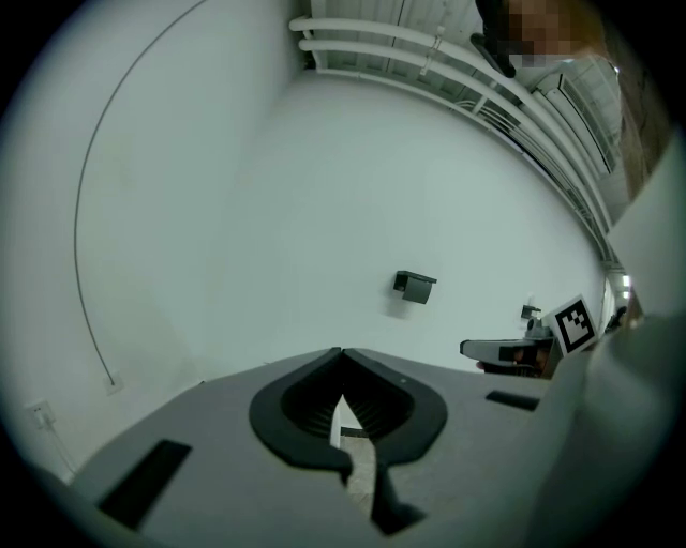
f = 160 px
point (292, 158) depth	32.6 inches
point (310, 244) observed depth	32.3 inches
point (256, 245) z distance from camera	31.9 inches
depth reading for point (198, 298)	29.0 inches
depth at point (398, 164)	33.3 inches
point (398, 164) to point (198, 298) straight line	55.6 inches
